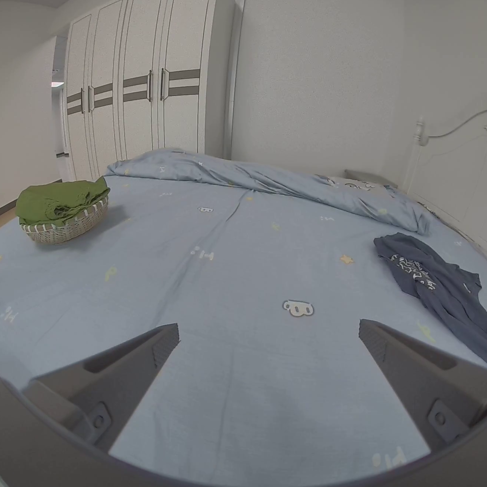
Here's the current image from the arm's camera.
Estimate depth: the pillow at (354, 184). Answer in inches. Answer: approx. 42 inches
